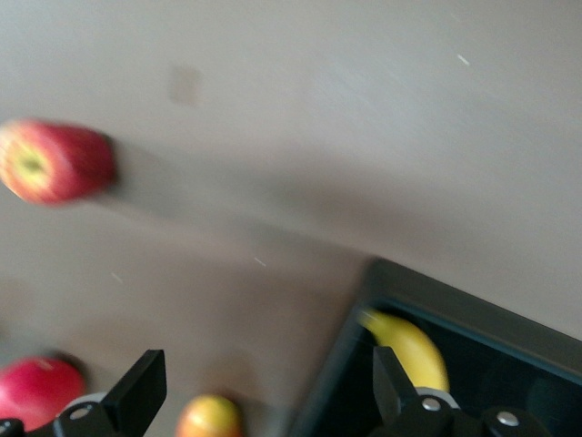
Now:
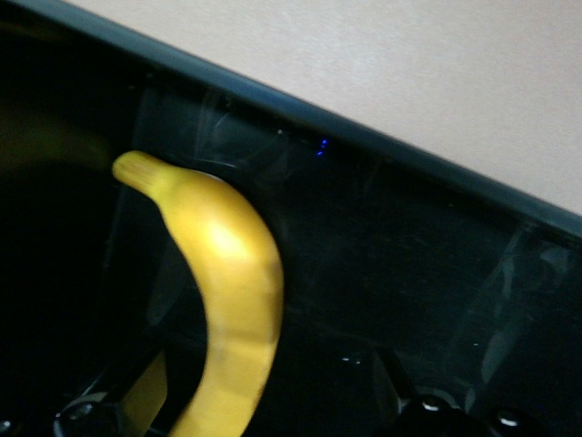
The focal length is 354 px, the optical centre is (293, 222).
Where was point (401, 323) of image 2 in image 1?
[509, 401]
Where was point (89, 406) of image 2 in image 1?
on the gripper
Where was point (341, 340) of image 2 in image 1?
[470, 410]
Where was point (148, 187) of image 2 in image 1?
[373, 324]
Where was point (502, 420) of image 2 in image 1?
on the gripper
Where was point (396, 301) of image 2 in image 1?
[507, 388]
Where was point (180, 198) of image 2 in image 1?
[397, 334]
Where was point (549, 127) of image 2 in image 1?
out of view
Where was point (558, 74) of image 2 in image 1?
out of view
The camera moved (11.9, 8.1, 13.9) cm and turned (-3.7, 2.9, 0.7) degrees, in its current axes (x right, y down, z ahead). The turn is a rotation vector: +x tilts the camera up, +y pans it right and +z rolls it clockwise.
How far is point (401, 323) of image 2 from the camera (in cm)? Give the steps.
Same point in image 1: (509, 401)
Lens distortion: small
Corrected for the turn = (509, 401) rotated by (3.7, -2.9, -0.7) degrees = (481, 366)
Parallax in x = 481 - 401 = 80 px
Pixels from centre = 481 - 293 = 188 px
Depth = (focal length * move right - pixels from centre * move ahead) / parallax = (354 * 11.9 - 188 * 13.9) / 80 = (4212.6 - 2613.2) / 80 = 1599.4 / 80 = 20.0 cm
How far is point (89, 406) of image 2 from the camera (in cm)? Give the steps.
Same point in image 1: it moves with the camera, so can't triangulate
Estimated depth ≈ 10.5 cm
